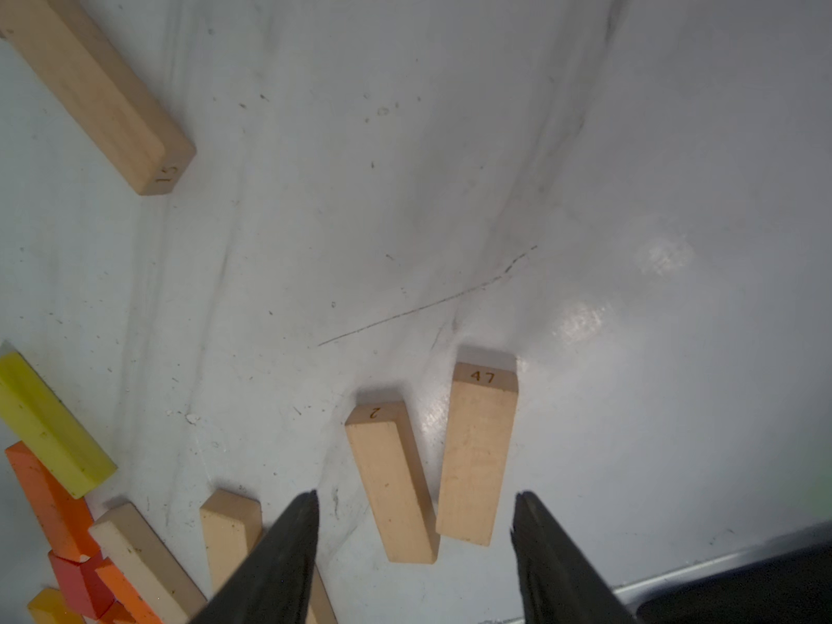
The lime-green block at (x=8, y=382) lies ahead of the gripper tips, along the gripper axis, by 3.8 inches.
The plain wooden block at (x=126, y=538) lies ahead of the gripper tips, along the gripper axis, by 2.9 inches.
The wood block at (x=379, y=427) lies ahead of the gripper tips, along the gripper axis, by 1.9 inches.
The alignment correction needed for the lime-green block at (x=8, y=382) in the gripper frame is 9.2 inches to the left and 1.4 inches down.
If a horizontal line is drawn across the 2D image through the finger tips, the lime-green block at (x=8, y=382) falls above it.
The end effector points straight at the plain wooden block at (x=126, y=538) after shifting 7.3 inches to the left and 5.2 inches down.
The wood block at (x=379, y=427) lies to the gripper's left.
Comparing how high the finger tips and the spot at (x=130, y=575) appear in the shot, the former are higher.
